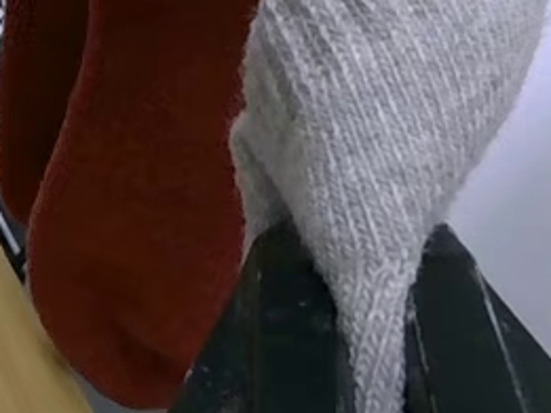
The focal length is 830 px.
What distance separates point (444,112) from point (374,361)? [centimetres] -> 2.3 cm
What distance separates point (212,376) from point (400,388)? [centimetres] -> 1.5 cm
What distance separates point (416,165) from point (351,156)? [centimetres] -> 0.6 cm
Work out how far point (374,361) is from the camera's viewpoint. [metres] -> 0.068 m
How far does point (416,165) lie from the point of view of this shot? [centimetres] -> 7.2 cm
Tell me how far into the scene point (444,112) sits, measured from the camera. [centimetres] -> 7.4 cm
